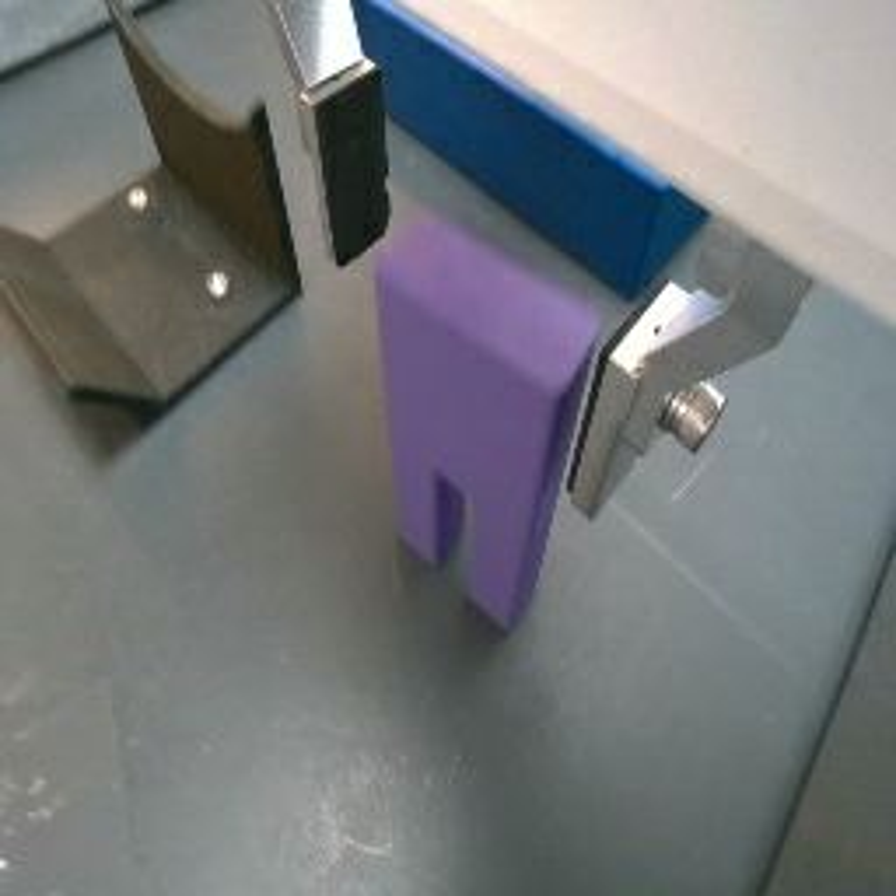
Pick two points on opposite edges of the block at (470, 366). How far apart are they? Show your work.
Physical size ~ 9.9 cm
Edges: (424, 559), (499, 252)
Size in pixels = sqrt((499 - 424)**2 + (559 - 252)**2) = 316 px
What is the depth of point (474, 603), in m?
0.199
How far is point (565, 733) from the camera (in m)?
0.179
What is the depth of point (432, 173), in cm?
31.5
